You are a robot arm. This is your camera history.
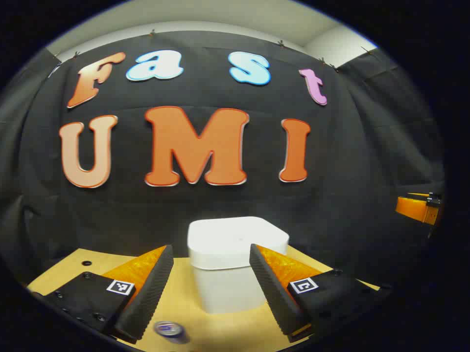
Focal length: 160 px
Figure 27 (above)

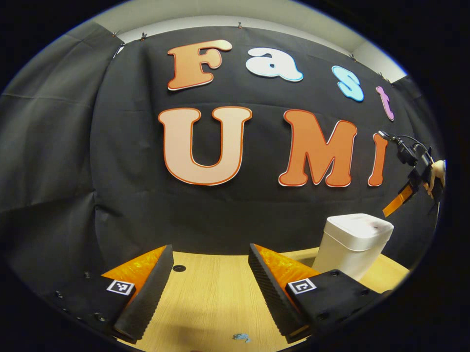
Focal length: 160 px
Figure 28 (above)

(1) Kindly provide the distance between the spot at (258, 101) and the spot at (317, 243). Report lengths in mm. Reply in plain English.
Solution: Approximately 770 millimeters.
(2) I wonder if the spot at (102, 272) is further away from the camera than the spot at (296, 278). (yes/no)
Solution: yes
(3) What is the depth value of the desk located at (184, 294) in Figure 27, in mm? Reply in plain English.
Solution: The depth is 324 millimeters.
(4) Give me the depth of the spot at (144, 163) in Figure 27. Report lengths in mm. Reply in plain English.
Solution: About 476 millimeters from the camera.
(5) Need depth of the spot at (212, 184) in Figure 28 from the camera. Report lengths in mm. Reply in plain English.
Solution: Close to 560 millimeters.
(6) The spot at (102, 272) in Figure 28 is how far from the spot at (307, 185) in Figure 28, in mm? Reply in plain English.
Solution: Roughly 956 millimeters in a straight line.
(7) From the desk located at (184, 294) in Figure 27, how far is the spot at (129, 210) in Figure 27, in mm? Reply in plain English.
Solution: Straight line: 398 millimeters.
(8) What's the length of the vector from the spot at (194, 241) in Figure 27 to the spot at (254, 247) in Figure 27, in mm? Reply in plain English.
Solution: I get 176 millimeters.
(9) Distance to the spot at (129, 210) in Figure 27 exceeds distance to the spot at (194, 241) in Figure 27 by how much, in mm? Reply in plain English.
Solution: About 206 millimeters further away.
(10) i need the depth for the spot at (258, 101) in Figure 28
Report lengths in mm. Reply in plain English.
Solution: 517 millimeters or so.
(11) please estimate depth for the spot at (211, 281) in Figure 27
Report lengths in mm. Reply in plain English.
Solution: About 241 millimeters.
